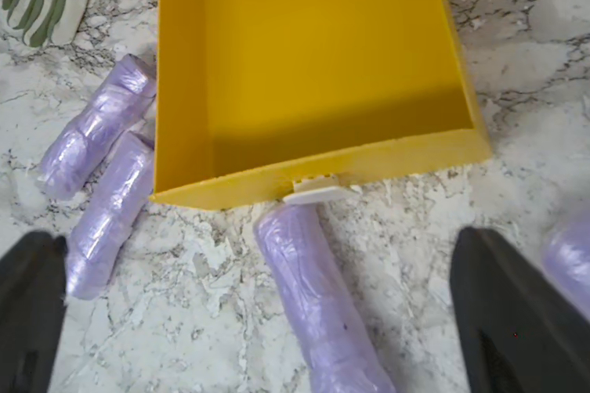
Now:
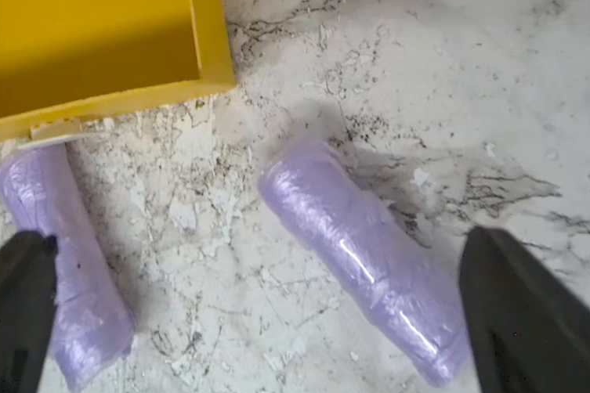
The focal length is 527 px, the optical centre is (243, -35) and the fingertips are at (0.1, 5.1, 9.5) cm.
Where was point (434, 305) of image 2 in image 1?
out of view
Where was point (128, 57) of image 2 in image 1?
[381, 119]
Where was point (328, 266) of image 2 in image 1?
out of view
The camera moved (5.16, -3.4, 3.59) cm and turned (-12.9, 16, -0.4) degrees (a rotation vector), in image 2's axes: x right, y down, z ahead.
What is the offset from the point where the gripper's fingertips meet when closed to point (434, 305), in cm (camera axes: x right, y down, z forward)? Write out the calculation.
Match in image 1: out of view, so can't triangulate
Depth by eye ≈ 21.2 cm
Right of the camera ≈ 7.7 cm
Down from the camera ≈ 12.8 cm
From the fingertips = (right, down, depth) - fingertips = (7.7, 12.8, 21.2) - (0.1, 5.1, 9.5) = (7.6, 7.7, 11.7) cm
Between the fingers? no
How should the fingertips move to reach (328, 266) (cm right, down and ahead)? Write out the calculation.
Match in image 1: out of view, so can't triangulate
Depth by eye ≈ 23.0 cm
Right of the camera ≈ 3.7 cm
Down from the camera ≈ 12.3 cm
From the fingertips = (right, down, depth) - fingertips = (3.7, 12.3, 23.0) - (0.1, 5.1, 9.5) = (3.6, 7.2, 13.5) cm
Between the fingers? no
